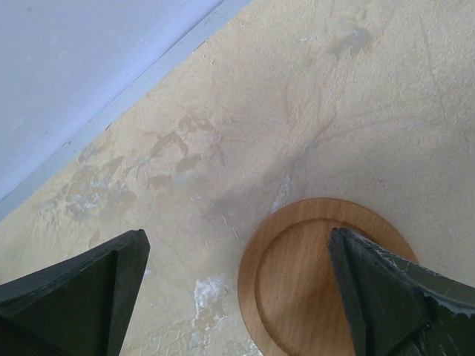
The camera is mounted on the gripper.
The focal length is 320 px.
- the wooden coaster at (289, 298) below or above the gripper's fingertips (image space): below
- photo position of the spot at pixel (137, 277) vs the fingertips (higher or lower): lower
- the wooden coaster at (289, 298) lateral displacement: 0.024 m right
